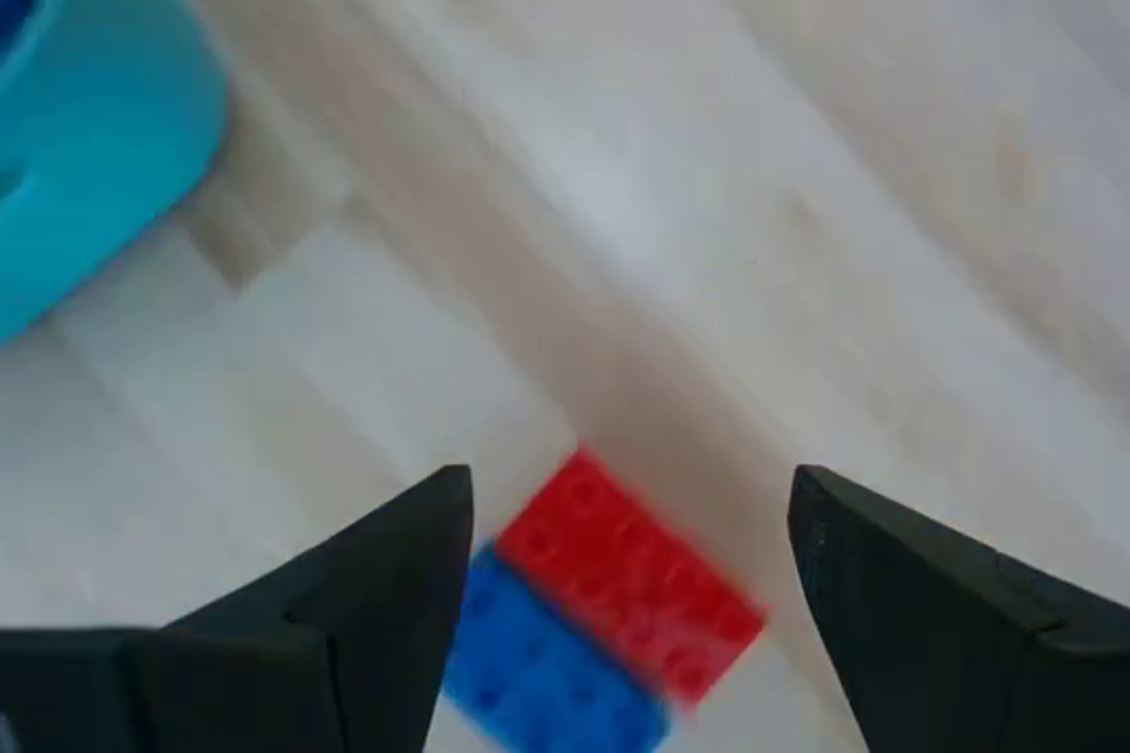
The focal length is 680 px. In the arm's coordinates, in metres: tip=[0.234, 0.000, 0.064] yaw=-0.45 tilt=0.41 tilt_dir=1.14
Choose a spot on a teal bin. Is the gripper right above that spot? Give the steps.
Teal bin: pixel (55, 143)
Going straight down, the gripper lands at: (613, 463)
Offset right in the picture ≈ -0.105 m
Offset up in the picture ≈ 0.063 m
Picture right, in the arm's axes = (cos(yaw), sin(yaw)) = (cos(-0.45), sin(-0.45)) = (0.900, -0.435)
Picture up, in the arm's axes = (-sin(yaw), cos(yaw)) = (0.435, 0.900)
Move = offset right * picture right + offset up * picture up = -0.105 * (0.900, -0.435) + 0.063 * (0.435, 0.900) = (-0.067, 0.102) m
New position = tip + move = (0.234, 0.000) + (-0.067, 0.102) = (0.167, 0.102) m
Distance to move = sqrt((-0.067)^2 + 0.102^2) = 0.122 m
Lined up (within 0.02 m)? 0.122 >= 0.02, so no
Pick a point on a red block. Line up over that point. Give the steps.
Red block: pixel (609, 565)
Going straight down, the gripper lands at: (613, 463)
Offset right in the picture ≈ -0.003 m
Offset up in the picture ≈ -0.022 m
Picture right, in the arm's axes = (cos(yaw), sin(yaw)) = (cos(-0.45), sin(-0.45)) = (0.900, -0.435)
Picture up, in the arm's axes = (-sin(yaw), cos(yaw)) = (0.435, 0.900)
Move = offset right * picture right + offset up * picture up = -0.003 * (0.900, -0.435) + (-0.022) * (0.435, 0.900) = (-0.012, -0.018) m
New position = tip + move = (0.234, 0.000) + (-0.012, -0.018) = (0.222, -0.018) m
Distance to move = sqrt((-0.012)^2 + (-0.018)^2) = 0.022 m
Lined up already (within 0.02 m)? 0.022 >= 0.02, so no
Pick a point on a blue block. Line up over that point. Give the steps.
Blue block: pixel (534, 680)
Going straight down, the gripper lands at: (613, 463)
Offset right in the picture ≈ -0.019 m
Offset up in the picture ≈ -0.049 m
Picture right, in the arm's axes = (cos(yaw), sin(yaw)) = (cos(-0.45), sin(-0.45)) = (0.900, -0.435)
Picture up, in the arm's axes = (-sin(yaw), cos(yaw)) = (0.435, 0.900)
Move = offset right * picture right + offset up * picture up = -0.019 * (0.900, -0.435) + (-0.049) * (0.435, 0.900) = (-0.038, -0.036) m
New position = tip + move = (0.234, 0.000) + (-0.038, -0.036) = (0.196, -0.036) m
Distance to move = sqrt((-0.038)^2 + (-0.036)^2) = 0.052 m
Lined up already (within 0.02 m)? 0.052 >= 0.02, so no
